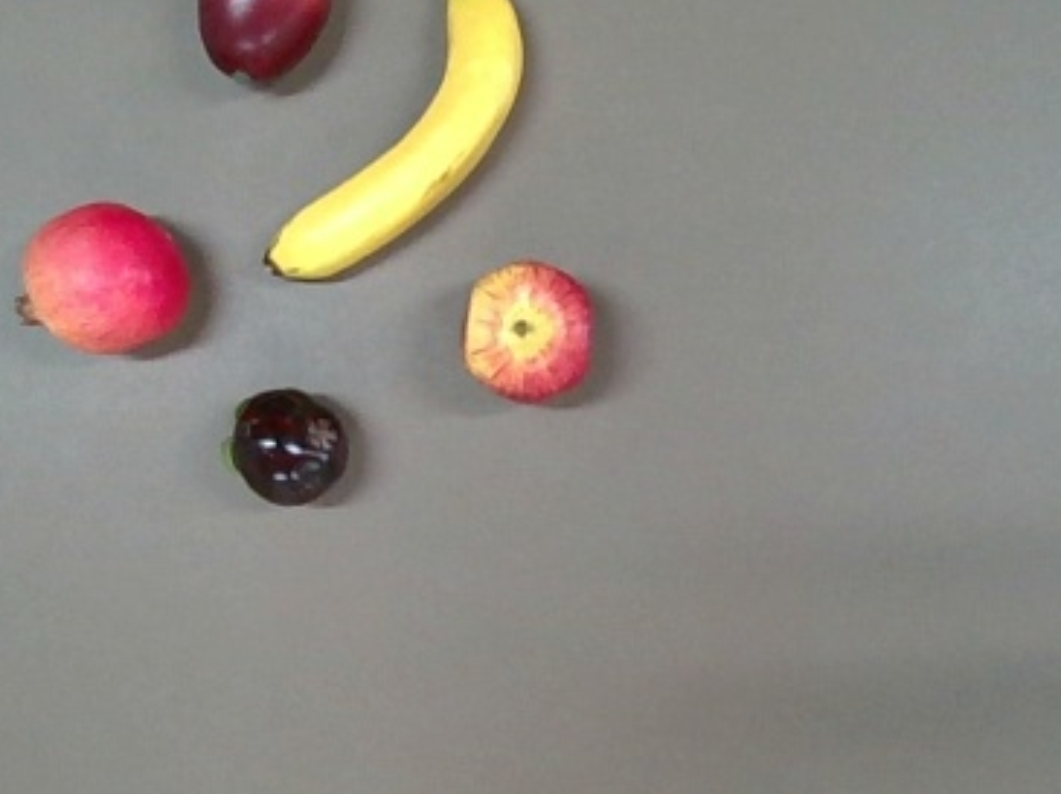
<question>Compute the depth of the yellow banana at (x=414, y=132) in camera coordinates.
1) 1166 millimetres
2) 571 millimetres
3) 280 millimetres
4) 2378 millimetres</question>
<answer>2)</answer>
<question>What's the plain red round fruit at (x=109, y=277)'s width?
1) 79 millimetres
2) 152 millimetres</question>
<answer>1)</answer>
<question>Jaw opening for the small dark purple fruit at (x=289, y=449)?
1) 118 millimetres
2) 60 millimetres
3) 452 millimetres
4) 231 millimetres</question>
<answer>2)</answer>
